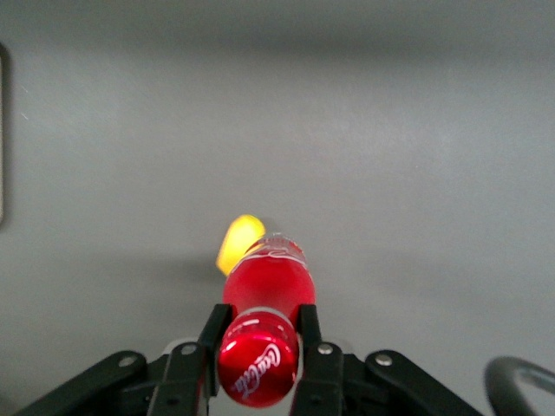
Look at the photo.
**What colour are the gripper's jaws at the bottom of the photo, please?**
Black

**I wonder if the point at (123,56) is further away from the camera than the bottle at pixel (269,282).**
yep

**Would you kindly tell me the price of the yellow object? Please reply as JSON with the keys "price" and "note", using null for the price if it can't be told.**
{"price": null, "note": "The price can't be told from the photo."}

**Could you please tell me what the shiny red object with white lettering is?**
A bottle

